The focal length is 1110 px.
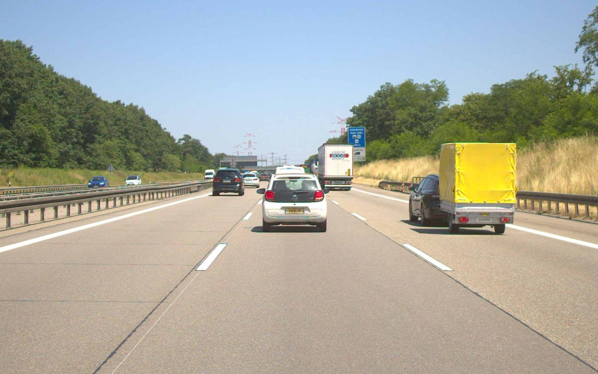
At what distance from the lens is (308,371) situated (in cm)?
857

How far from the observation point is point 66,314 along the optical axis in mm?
11940

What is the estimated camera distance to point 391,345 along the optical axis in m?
9.85

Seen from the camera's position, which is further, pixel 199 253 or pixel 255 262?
pixel 199 253

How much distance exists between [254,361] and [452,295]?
17.6 ft

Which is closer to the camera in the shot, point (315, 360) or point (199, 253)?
point (315, 360)

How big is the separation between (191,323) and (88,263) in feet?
24.2

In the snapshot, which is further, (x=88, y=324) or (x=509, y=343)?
(x=88, y=324)

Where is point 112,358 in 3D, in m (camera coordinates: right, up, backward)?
(-1.52, -1.39, -9.07)

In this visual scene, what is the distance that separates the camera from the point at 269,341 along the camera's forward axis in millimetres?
10121

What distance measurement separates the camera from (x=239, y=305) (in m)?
12.8

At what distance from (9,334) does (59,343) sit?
0.71 metres

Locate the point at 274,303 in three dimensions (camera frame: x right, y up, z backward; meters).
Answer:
(-0.28, -1.35, -12.96)

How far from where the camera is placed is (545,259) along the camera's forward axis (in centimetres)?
1991

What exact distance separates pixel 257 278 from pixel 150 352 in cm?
656

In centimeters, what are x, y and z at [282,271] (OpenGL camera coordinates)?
(-25, -128, -1694)

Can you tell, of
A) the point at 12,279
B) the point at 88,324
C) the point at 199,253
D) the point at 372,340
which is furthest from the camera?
the point at 199,253

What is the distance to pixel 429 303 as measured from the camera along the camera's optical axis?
12990 millimetres

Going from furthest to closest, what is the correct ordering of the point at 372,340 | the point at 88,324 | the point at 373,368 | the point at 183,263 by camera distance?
1. the point at 183,263
2. the point at 88,324
3. the point at 372,340
4. the point at 373,368

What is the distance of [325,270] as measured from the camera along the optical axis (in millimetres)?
17498

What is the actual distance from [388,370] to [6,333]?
3871mm

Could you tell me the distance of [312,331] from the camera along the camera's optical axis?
10.7m

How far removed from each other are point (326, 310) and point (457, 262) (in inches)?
282
